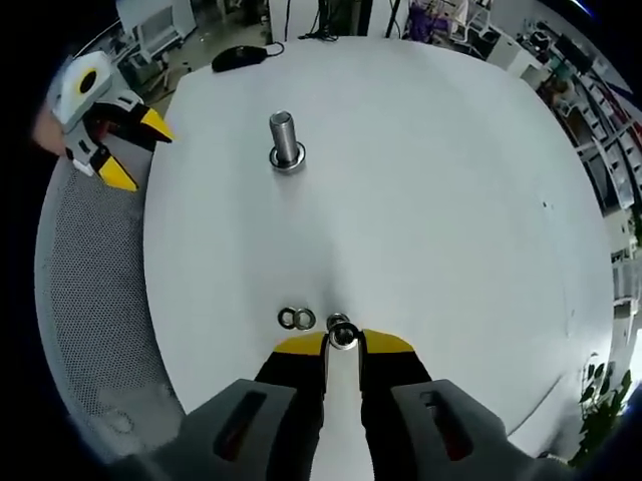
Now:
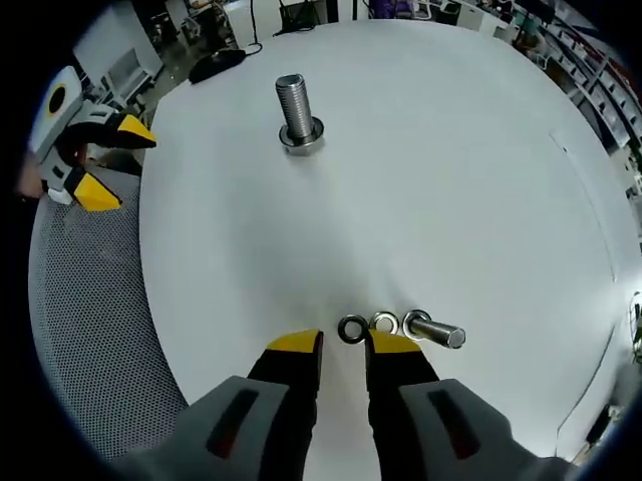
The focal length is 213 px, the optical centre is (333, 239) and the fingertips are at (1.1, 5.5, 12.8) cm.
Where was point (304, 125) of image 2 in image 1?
[289, 153]
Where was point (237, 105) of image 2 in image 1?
[246, 109]
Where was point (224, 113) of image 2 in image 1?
[234, 114]
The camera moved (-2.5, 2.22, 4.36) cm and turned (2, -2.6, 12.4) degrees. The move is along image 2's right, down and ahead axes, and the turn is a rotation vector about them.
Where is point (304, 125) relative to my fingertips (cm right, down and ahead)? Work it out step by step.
Same point in image 1: (289, 153)
Lens distortion: too large to triangulate
Estimated depth ≈ 14.3 cm
Right of the camera ≈ -2.2 cm
Down from the camera ≈ -8.6 cm
Offset = (right, down, depth) - fingertips = (-2.2, -8.6, 14.3) - (1.1, 5.5, 12.8) = (-3.3, -14.1, 1.5) cm
Would the fingertips close on that exact spot? no
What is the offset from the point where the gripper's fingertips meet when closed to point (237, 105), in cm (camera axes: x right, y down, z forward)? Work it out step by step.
Same point in image 1: (246, 109)
Lens distortion: too large to triangulate
Estimated depth ≈ 20.0 cm
Right of the camera ≈ -11.6 cm
Down from the camera ≈ -16.3 cm
Offset = (right, down, depth) - fingertips = (-11.6, -16.3, 20.0) - (1.1, 5.5, 12.8) = (-12.7, -21.8, 7.2) cm
Would the fingertips close on that exact spot? no
